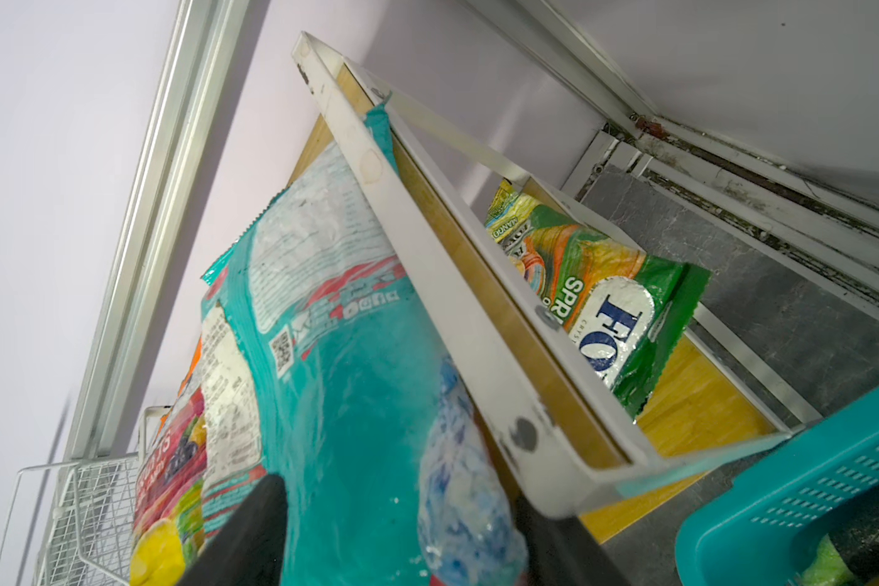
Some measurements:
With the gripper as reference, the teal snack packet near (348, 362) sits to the left.
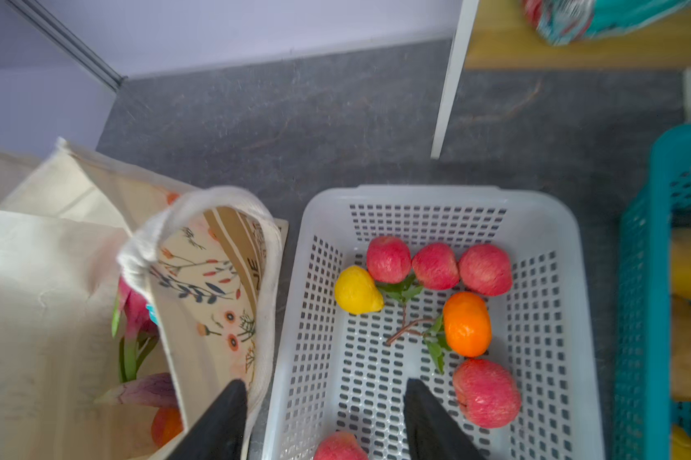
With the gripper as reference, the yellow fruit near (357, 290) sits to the right.
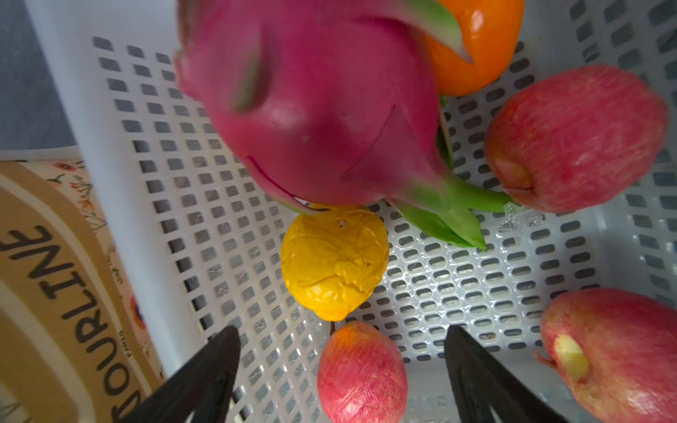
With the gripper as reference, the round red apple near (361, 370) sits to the right.
